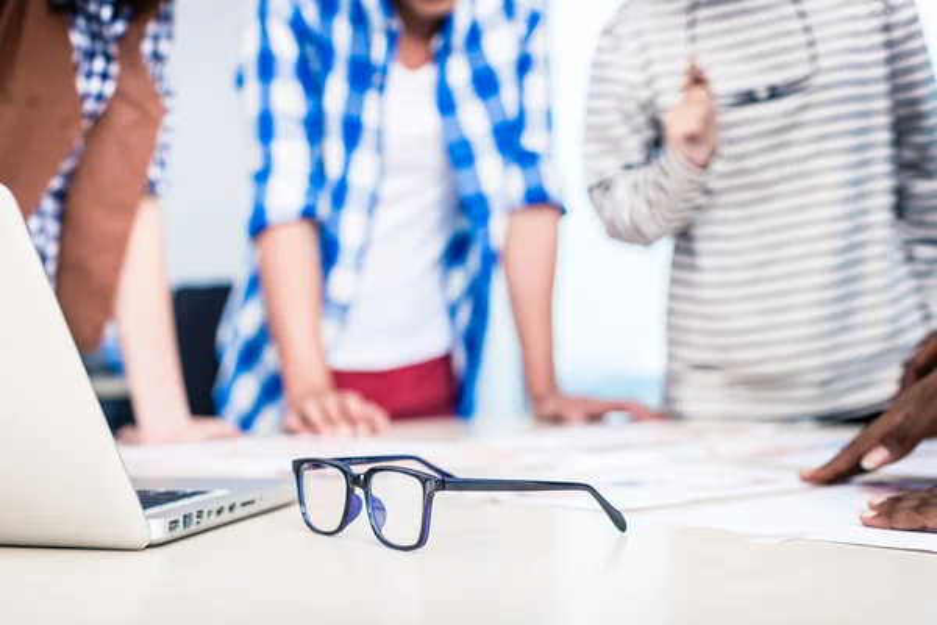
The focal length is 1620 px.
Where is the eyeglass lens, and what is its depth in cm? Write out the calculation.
Location: (397, 507)
Opposite edges: (388, 471), (406, 546)
Apparent span = sqrt((406 - 388)^2 + (546 - 471)^2) = 77 px
Actual span: about 4.8 cm
Distance = focal length * actual span / apparent span = 1620 * 4.8 / 77 = 101.0 cm
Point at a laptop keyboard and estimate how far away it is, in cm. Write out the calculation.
Location: (166, 497)
Opposite edges: (141, 500), (208, 491)
Apparent span = sqrt((208 - 141)^2 + (500 - 491)^2) = 68 px
Actual span: about 4.4 cm
Distance = focal length * actual span / apparent span = 1620 * 4.4 / 68 = 104.8 cm
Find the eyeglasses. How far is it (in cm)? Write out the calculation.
Location: (400, 497)
Opposite edges: (300, 494), (622, 516)
Apparent span = sqrt((622 - 300)^2 + (516 - 494)^2) = 323 px
Actual span: about 20.0 cm
Distance = focal length * actual span / apparent span = 1620 * 20.0 / 323 = 100.3 cm
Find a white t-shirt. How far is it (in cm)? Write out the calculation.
Location: (403, 238)
Opposite edges: (388, 369), (425, 66)
Apparent span = sqrt((425 - 388)^2 + (369 - 66)^2) = 305 px
Actual span: about 38.0 cm
Distance = focal length * actual span / apparent span = 1620 * 38.0 / 305 = 201.8 cm
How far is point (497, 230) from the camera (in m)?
2.03
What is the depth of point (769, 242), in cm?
173.7
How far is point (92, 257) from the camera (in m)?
1.64
